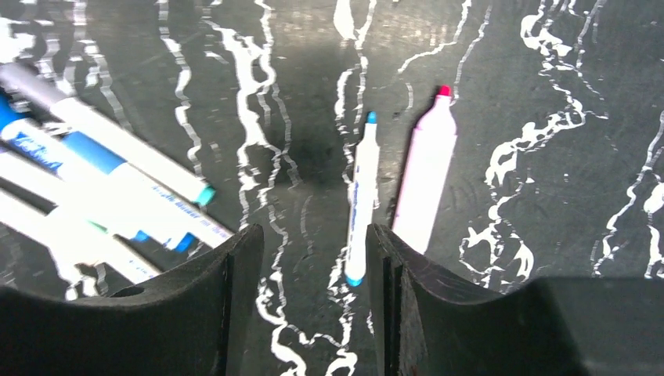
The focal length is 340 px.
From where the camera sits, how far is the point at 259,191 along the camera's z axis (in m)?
0.209

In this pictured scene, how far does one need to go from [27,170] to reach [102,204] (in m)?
0.043

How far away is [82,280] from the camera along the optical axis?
23.1 cm

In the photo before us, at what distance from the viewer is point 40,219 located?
8.23 inches

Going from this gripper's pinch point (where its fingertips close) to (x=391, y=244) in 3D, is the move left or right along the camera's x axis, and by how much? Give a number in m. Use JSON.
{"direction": "right", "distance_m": 0.028}

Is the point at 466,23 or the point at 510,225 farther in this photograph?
the point at 510,225

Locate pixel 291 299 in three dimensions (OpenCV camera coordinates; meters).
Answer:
(-0.029, 0.076, 0.239)

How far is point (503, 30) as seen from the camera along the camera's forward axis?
0.583ft

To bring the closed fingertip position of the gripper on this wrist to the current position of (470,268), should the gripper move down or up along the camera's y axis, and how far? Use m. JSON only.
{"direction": "down", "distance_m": 0.035}

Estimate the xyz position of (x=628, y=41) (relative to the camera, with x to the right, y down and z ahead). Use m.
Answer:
(0.158, -0.081, 0.180)

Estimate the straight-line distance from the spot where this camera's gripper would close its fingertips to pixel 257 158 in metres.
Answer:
0.073

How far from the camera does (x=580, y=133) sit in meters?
0.198

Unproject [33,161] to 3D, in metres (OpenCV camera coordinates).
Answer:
(-0.179, -0.018, 0.201)

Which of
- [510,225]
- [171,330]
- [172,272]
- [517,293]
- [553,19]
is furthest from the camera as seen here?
[510,225]

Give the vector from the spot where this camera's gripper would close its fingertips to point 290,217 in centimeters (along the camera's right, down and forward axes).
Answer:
(-1.9, -0.1, 6.6)

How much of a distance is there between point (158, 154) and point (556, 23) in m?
0.228

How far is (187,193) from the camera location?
0.644 feet

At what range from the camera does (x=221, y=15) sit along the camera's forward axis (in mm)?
174

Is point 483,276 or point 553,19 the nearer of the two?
point 553,19

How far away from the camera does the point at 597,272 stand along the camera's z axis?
23.3 cm

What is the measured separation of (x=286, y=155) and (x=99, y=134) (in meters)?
0.104

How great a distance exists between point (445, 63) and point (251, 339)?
0.227m

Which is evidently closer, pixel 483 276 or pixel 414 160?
pixel 414 160

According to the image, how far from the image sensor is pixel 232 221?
0.709 ft

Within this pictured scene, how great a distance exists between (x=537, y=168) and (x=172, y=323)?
21.4 centimetres

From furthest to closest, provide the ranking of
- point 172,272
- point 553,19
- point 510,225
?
1. point 510,225
2. point 553,19
3. point 172,272

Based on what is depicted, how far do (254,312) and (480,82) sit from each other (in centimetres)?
20.8
